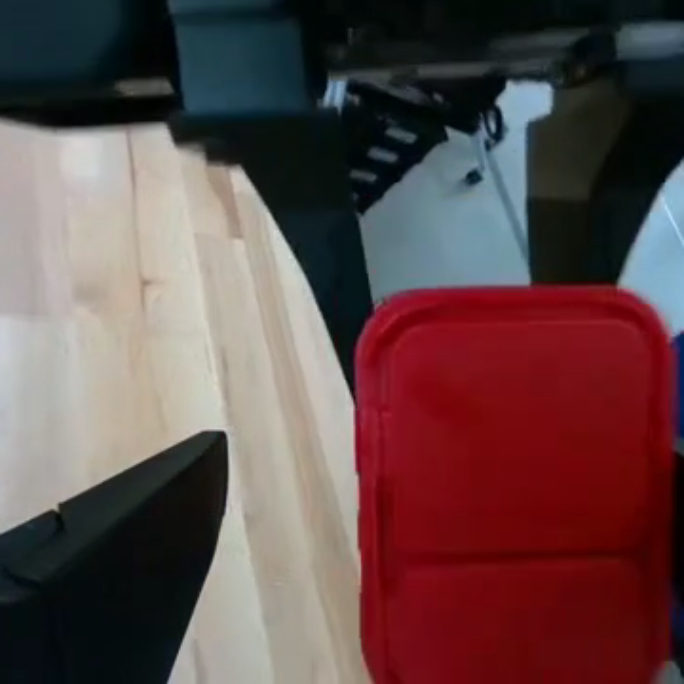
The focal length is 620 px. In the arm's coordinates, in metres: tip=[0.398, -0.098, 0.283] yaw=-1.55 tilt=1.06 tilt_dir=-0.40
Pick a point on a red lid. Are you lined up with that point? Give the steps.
Red lid: at (515, 474)
Going straight down, the gripper lands at: (438, 455)
Gap right in the picture ~ -0.002 m
Gap up in the picture ~ -0.010 m
Picture right, in the arm's axes = (cos(yaw), sin(yaw)) = (cos(-1.55), sin(-1.55)) = (0.021, -1.000)
Picture up, in the arm's axes = (-sin(yaw), cos(yaw)) = (1.000, 0.021)
Move = gap right * picture right + gap up * picture up = -0.002 * (0.021, -1.000) + (-0.010) * (1.000, 0.021) = (-0.010, 0.002) m
Target = tip + move = (0.398, -0.098) + (-0.010, 0.002) = (0.388, -0.096) m
Length of the move = sqrt((-0.010)**2 + 0.002**2) = 0.010 m
Lined up (within 0.02 m)? 0.010 < 0.02, so yes
